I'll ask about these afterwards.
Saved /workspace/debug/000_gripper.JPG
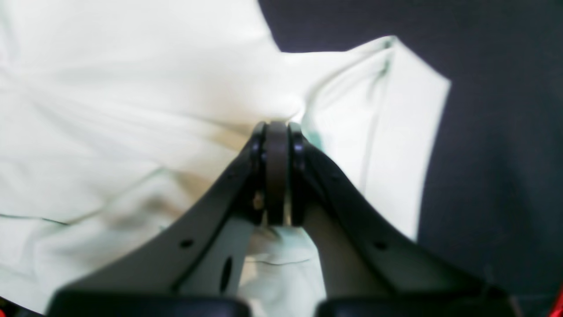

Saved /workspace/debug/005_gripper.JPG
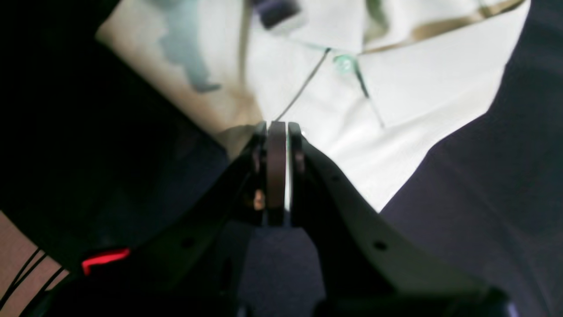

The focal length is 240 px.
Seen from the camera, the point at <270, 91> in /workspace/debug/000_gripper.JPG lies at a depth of 14 centimeters.
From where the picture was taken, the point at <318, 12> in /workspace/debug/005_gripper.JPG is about 14 centimeters away.
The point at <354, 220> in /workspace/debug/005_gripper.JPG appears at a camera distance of 6 centimeters.
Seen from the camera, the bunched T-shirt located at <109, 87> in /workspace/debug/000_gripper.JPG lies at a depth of 14 centimeters.
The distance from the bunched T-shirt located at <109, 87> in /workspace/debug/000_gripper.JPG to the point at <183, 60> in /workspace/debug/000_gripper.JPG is 5 centimeters.
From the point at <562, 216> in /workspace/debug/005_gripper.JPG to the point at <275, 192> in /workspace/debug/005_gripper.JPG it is 32 centimeters.
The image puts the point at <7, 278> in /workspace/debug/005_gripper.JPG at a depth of 16 centimeters.
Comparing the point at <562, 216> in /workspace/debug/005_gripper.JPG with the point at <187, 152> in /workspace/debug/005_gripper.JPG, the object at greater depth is the point at <562, 216> in /workspace/debug/005_gripper.JPG.
